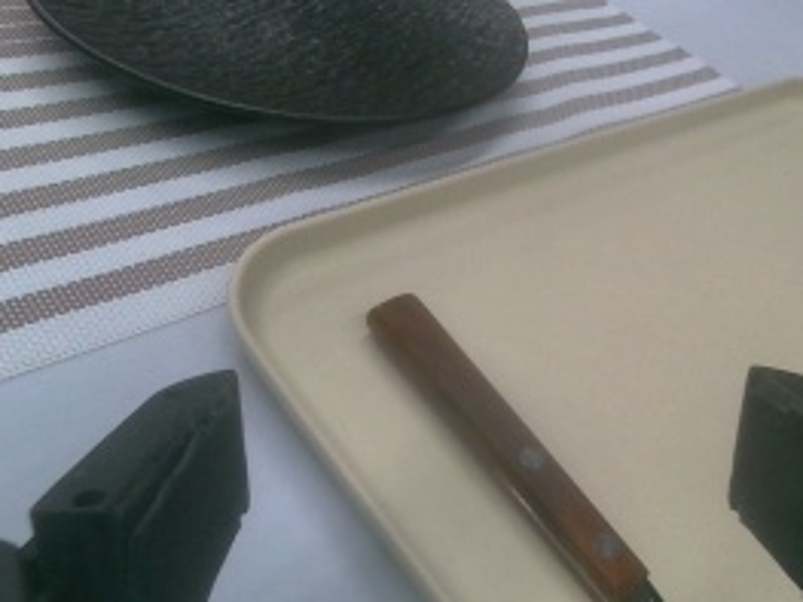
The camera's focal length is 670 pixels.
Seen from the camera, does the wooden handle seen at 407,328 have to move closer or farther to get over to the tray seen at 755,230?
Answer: farther
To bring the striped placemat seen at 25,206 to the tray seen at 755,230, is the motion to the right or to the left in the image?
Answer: right
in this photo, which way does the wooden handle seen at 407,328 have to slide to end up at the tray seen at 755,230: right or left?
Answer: right
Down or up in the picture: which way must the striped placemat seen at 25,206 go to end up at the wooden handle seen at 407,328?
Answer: down
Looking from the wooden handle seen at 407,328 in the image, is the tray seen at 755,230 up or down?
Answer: up
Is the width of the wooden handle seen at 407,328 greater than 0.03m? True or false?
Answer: false
